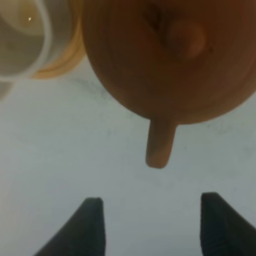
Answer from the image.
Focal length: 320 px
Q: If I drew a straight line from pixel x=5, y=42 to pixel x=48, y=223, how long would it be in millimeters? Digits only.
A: 156
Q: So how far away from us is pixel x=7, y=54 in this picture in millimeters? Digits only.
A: 201
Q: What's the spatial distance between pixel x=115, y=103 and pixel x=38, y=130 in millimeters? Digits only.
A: 64
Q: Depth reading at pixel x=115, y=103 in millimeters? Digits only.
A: 222
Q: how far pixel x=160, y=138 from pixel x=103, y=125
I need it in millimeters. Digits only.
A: 82
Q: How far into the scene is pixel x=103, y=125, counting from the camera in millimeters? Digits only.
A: 231
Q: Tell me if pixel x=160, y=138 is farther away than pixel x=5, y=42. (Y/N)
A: N
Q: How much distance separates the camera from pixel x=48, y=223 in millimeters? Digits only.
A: 281
